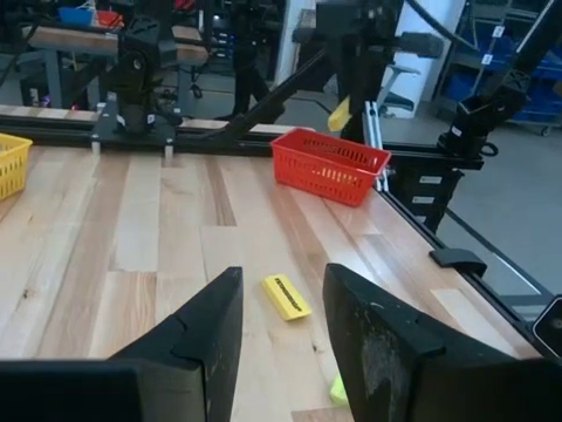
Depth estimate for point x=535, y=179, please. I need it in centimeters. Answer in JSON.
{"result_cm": 357.5}
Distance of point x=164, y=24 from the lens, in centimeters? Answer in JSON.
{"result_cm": 51.4}
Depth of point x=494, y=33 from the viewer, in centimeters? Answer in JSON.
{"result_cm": 411.5}
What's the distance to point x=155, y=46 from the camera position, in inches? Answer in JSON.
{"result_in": 20.2}
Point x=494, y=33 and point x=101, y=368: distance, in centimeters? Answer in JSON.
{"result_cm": 501.6}
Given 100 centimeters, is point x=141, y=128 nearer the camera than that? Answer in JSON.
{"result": true}
